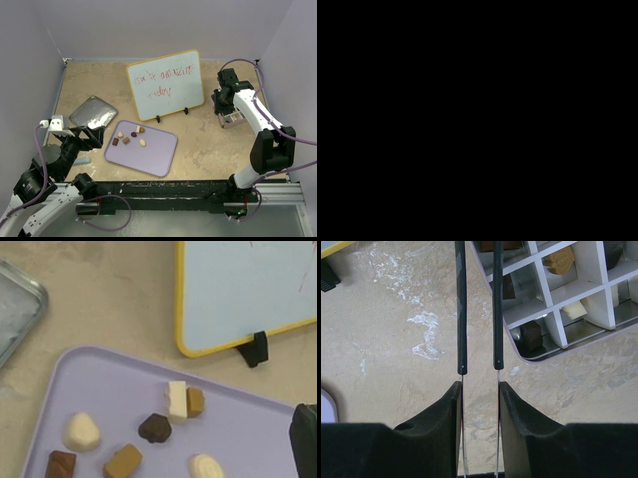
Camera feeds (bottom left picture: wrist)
> If I'm looking through this camera, how far away is the surface at (28, 475)? (Unit: cm)
40.5 cm
> Determine the distance from the surface at (164, 410) to the surface at (151, 291). (Unit: cm)
13.6 cm
> Quick one: depth of the surface at (164, 410)? (Unit: cm)
47.1 cm
> How long would a straight line from the surface at (39, 476) to the surface at (28, 475) be? (Unit: cm)
0.8 cm
